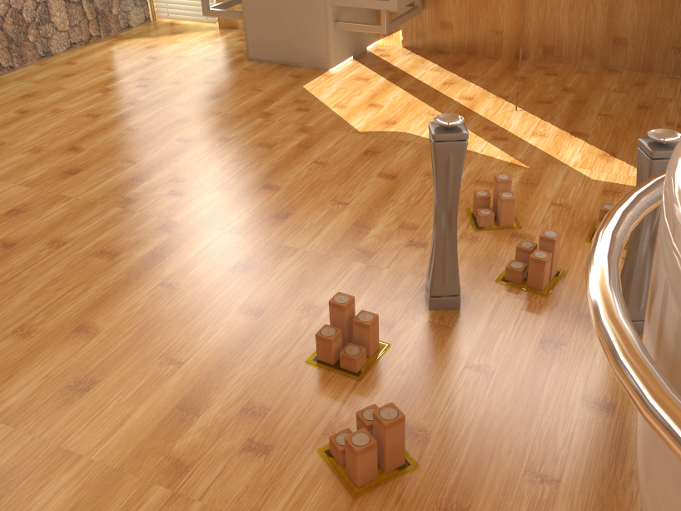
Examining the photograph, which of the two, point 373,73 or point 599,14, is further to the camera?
point 373,73

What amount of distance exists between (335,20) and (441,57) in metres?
0.58

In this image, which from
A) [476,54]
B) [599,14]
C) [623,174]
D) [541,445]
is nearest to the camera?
[541,445]

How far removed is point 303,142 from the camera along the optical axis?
2.73m

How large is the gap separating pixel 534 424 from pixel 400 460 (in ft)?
0.95

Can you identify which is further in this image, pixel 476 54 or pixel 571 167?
pixel 476 54

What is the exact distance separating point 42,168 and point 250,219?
88 cm

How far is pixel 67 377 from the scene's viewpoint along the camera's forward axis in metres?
1.65

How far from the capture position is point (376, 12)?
3762 mm

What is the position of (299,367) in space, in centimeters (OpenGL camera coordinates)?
(-9, -25, -164)

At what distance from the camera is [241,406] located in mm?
1540

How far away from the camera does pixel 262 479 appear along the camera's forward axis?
54.0 inches

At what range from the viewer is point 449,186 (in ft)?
5.35

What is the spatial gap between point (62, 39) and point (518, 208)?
108 inches

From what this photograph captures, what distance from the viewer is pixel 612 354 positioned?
759 mm

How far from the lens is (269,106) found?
308cm

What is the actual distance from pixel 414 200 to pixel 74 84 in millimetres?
1936

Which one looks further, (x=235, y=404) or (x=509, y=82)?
(x=509, y=82)

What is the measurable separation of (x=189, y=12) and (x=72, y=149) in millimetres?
1862

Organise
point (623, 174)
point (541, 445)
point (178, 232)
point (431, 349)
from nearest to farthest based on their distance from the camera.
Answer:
point (541, 445) < point (431, 349) < point (178, 232) < point (623, 174)

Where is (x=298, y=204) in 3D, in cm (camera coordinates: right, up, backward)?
(-13, 16, -230)

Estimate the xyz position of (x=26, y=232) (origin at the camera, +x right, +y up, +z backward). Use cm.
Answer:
(-92, 7, -222)

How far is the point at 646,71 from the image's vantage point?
9.97ft
